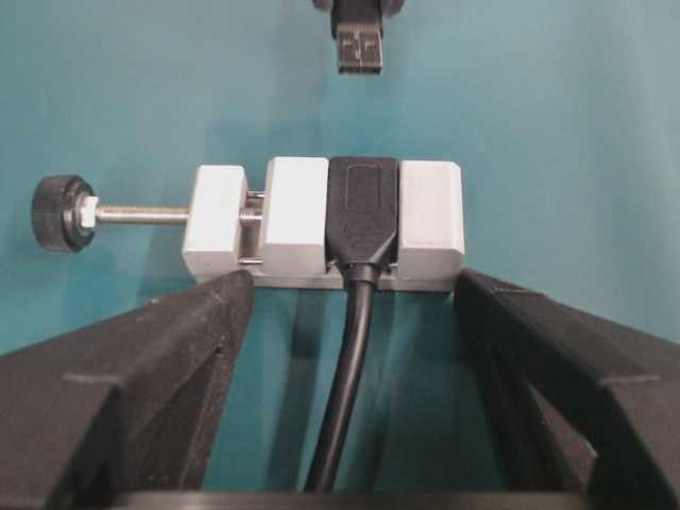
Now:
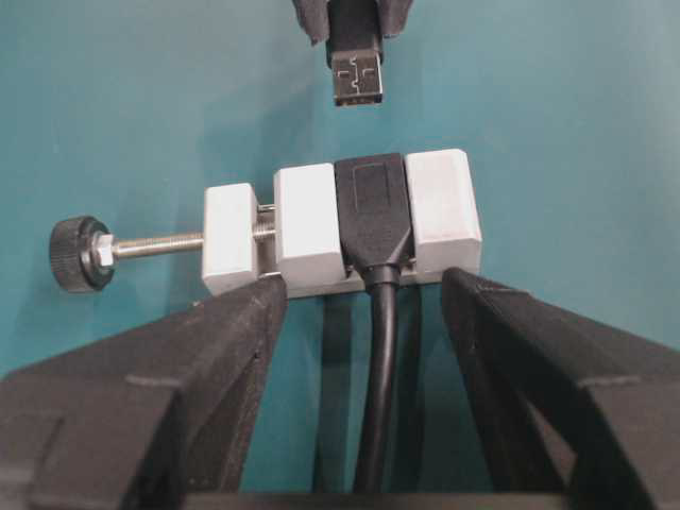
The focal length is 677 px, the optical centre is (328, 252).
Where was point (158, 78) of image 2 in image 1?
[159, 52]
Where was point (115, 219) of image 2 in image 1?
[101, 181]
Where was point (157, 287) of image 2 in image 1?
[137, 254]
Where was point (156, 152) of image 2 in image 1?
[150, 123]
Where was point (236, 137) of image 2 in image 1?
[232, 117]
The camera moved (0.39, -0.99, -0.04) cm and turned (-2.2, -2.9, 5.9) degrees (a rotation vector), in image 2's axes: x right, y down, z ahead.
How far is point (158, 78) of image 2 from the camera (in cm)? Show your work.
Match in image 1: (159, 52)
Lens distortion: small
Without the rotation = (159, 52) rotated by (2.2, 2.9, -5.9) degrees = (172, 43)
Shift in y = 43 - 78 = -35 px
Pixels from centre = 43 - 252 = -209 px
Depth = (focal length · move down - pixels from centre · move ahead) / shift = (677 · (-0.99) - (-209) · (-0.04)) / (-35) = (-670.23 - 8.36) / (-35) = -678.59 / (-35) = 19.4 cm
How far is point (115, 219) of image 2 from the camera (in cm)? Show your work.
Match in image 1: (101, 181)
Lens distortion: small
Without the rotation = (101, 181) rotated by (2.2, 2.9, -5.9) degrees = (130, 178)
Shift in y = 178 - 219 = -41 px
Pixels from centre = 178 - 252 = -74 px
Depth = (focal length · move down - pixels from centre · move ahead) / shift = (677 · (-0.99) - (-74) · (-0.04)) / (-41) = (-670.23 - 2.96) / (-41) = -673.19 / (-41) = 16.4 cm
